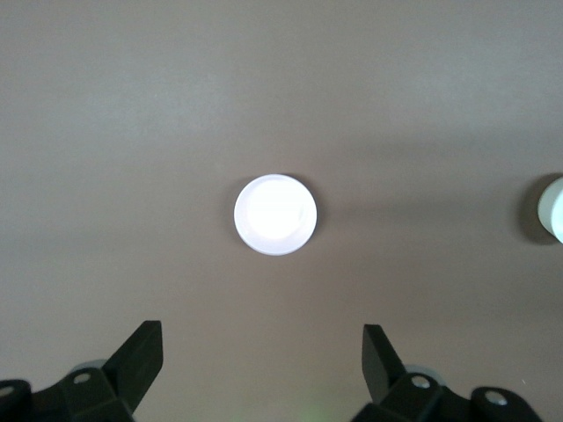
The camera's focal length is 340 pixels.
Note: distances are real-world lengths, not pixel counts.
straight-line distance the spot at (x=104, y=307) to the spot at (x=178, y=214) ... 8.5 in.
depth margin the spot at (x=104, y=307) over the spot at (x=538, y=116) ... 3.2 in.
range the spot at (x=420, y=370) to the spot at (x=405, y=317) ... 4.6 in.
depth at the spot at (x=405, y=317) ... 22.9 in.
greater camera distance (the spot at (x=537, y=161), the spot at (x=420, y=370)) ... The spot at (x=420, y=370).
